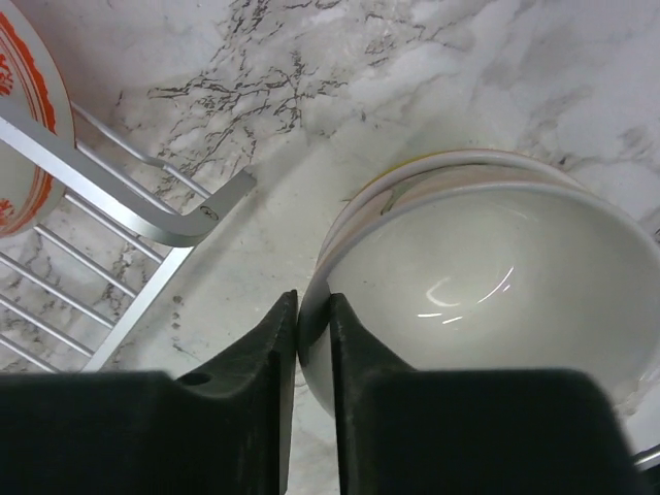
Q1. Between pixel (204, 318) and the top white bowl at (485, 290), what's the distance? Tell me briefly.
A1. Straight line: 0.163 metres.

Q2. How far does the camera sit from the top white bowl at (485, 290)? Tell me briefly.
A2. The depth is 0.182 metres.

Q3. Give me the depth of pixel (302, 348). Tell me briefly.
A3. Somewhere near 0.130 metres.

Q4. please estimate depth for pixel (516, 308)
Tell me briefly.
A4. 0.176 metres from the camera.

